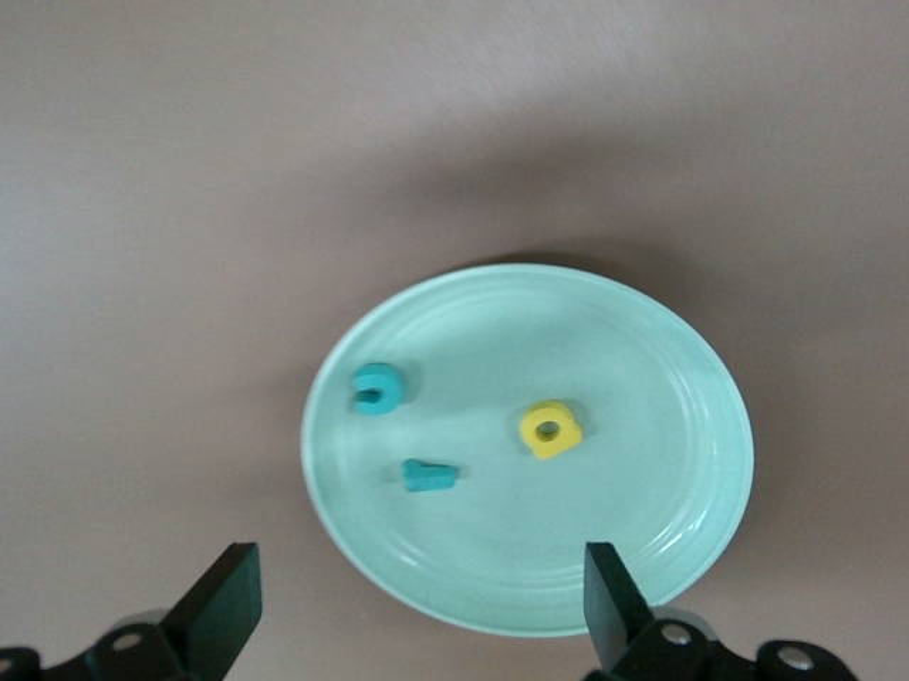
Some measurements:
the green plate width across: 19.6 centimetres
